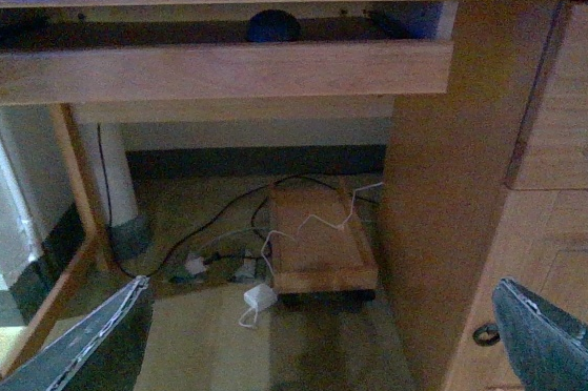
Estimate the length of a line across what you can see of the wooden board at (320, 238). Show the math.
Actual span ≈ 25.6 cm
Opposite edges: (271, 241), (365, 236)
Span in pixels = √((365 - 271)² + (241 - 236)²) = 94 px
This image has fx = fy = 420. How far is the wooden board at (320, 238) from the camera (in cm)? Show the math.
Distance = focal length · actual span / span in pixels = 420 · 25.6 / 94 = 114.4 cm
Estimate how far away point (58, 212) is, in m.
1.117
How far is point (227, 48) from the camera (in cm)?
36.6
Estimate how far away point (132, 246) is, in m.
1.242
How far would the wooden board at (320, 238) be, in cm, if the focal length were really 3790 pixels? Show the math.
Distance = focal length · actual span / span in pixels = 3790 · 25.6 / 94 = 1032.2 cm
